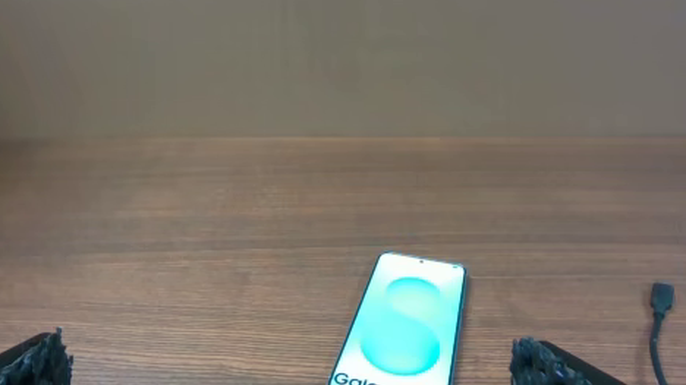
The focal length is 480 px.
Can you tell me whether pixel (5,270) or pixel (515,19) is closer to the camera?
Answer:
Pixel (5,270)
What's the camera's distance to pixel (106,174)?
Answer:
Around 54.3 centimetres
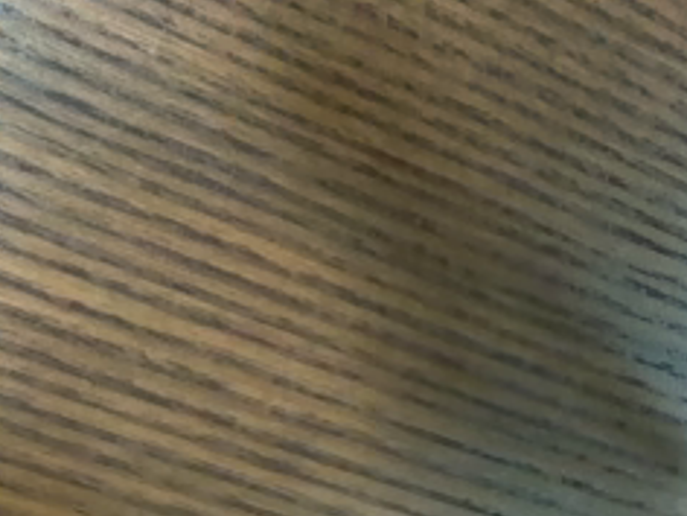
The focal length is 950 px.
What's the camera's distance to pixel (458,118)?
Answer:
Around 9.1 centimetres
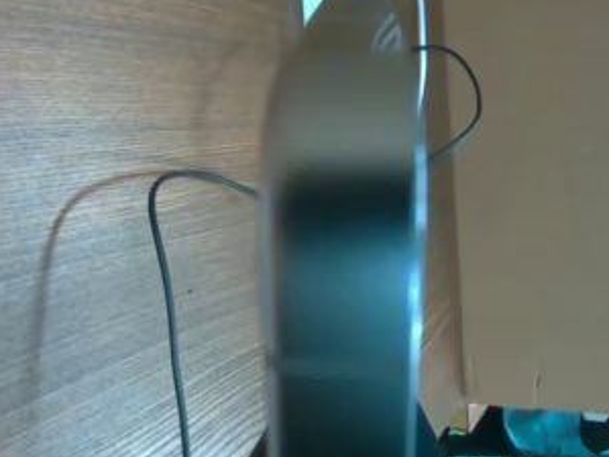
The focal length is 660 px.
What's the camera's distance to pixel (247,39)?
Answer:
Around 51.0 centimetres
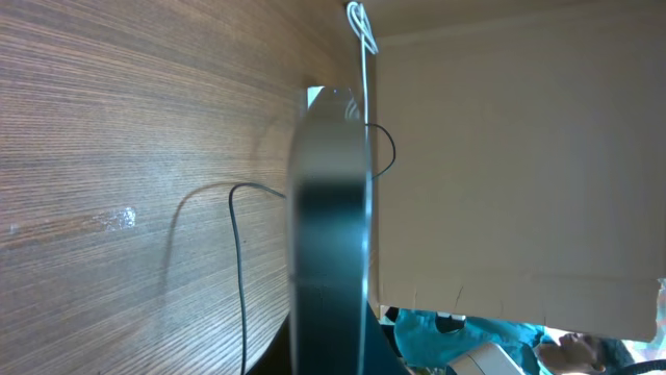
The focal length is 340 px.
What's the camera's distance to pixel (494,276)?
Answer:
Around 88.0 centimetres
